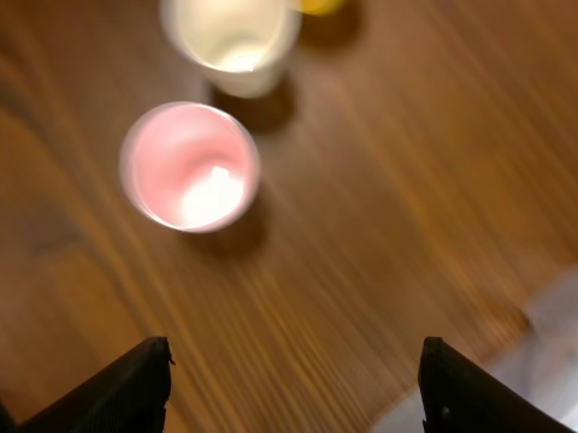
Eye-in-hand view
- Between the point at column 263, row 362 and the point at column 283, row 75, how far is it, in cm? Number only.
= 23.7
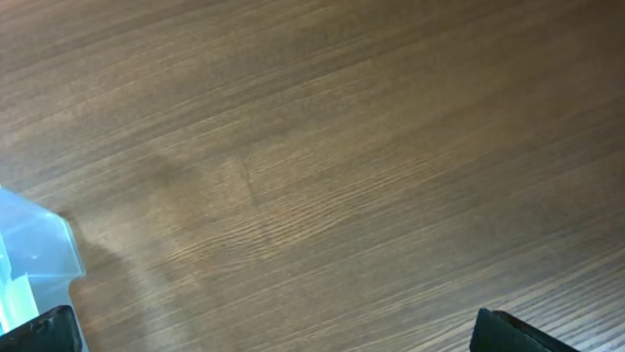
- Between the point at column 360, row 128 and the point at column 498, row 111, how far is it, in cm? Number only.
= 13.4
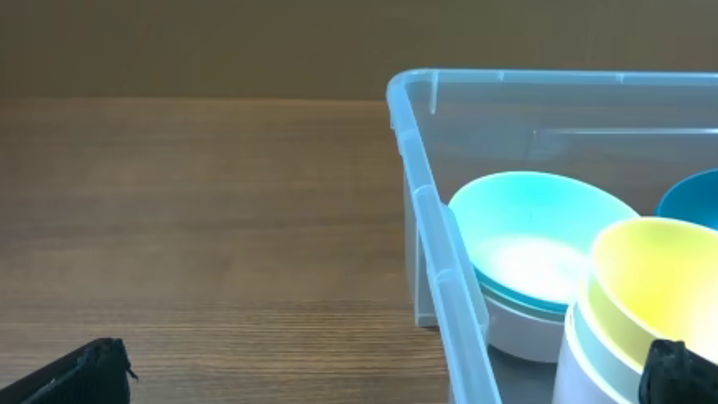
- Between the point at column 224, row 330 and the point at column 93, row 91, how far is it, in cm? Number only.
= 40.6
